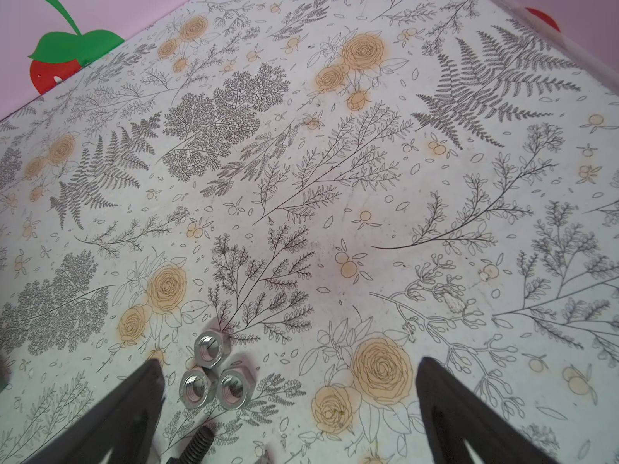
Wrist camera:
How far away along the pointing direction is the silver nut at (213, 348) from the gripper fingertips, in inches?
Around 3.1 inches.
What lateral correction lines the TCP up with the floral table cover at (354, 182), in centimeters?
Right 5.4 centimeters.
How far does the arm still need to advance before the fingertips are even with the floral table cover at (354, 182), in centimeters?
Around 15.2 centimeters.
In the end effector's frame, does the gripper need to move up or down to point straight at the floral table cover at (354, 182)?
Up.
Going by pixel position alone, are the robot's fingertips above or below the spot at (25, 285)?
Below.
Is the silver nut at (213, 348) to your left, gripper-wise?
Yes.
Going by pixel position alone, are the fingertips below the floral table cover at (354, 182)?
Yes.
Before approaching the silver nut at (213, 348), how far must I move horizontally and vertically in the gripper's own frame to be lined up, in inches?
Left 2.4 inches; down 3.2 inches.
